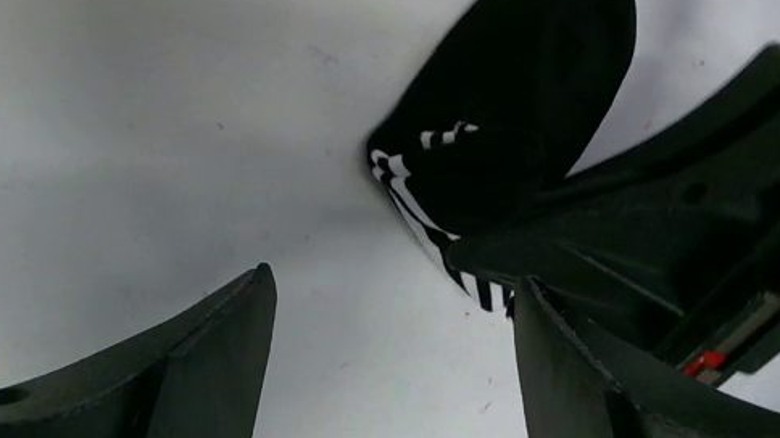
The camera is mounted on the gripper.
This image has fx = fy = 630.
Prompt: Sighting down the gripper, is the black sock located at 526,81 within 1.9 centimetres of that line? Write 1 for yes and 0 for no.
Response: 0

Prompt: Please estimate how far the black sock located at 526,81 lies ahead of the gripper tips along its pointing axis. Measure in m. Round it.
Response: 0.09 metres.

